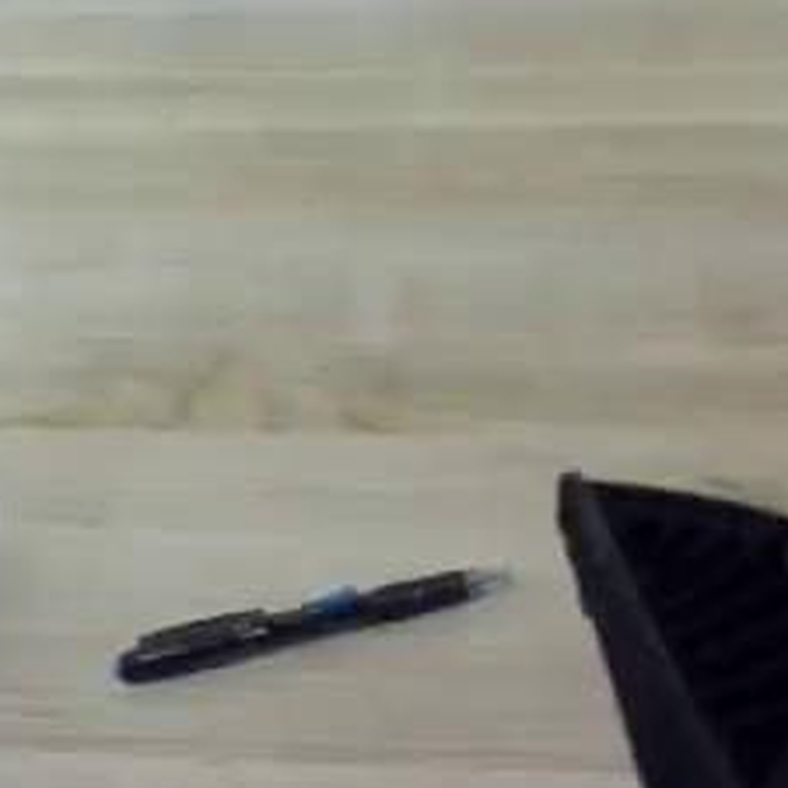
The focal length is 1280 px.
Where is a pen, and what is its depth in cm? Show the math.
Position in the image: (232, 635)
Endpoints: (116, 666), (496, 571)
Size in pixels = √((496 - 116)² + (666 - 571)²) = 392 px
Actual size ≈ 14.2 cm
Depth = focal length × actual size / size in pixels = 1280 × 14.2 / 392 = 46.4 cm
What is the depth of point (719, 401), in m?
0.512
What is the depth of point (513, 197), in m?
0.592
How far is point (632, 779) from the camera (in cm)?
42.5
